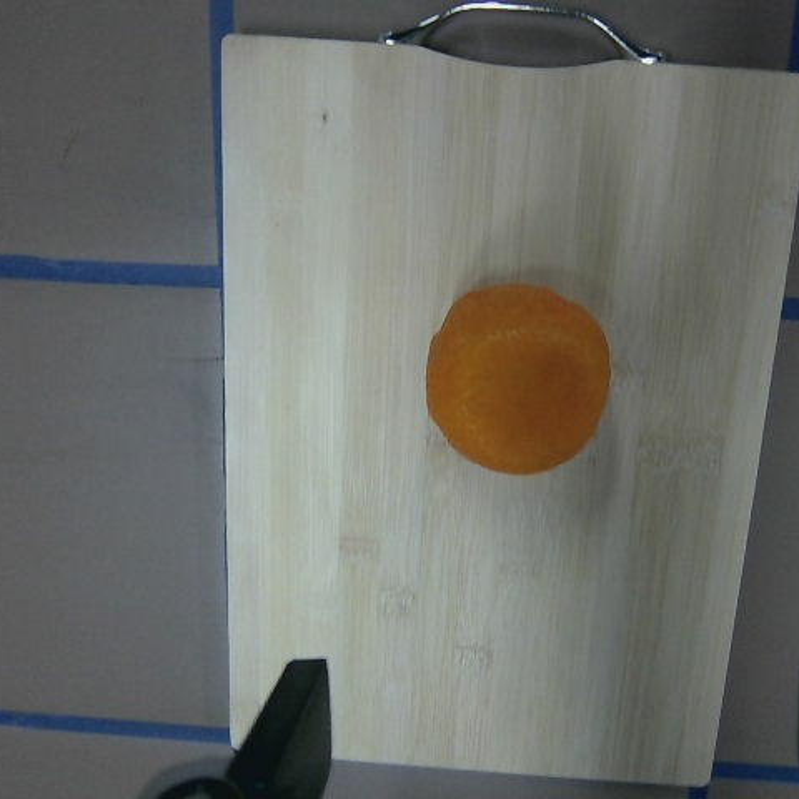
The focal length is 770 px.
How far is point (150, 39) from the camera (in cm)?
28.6
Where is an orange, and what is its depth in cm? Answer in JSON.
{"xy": [518, 357], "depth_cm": 25.6}
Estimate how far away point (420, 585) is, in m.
0.32
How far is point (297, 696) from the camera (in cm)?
13.1
